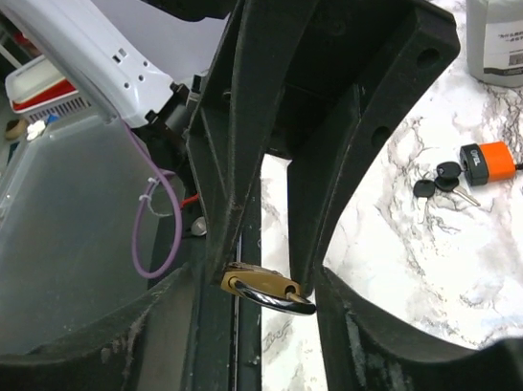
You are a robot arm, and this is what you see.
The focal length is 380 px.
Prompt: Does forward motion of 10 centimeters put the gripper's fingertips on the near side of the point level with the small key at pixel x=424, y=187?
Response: Yes

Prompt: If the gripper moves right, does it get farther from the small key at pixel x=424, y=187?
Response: No

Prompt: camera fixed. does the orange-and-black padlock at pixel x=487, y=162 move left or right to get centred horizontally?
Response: Left

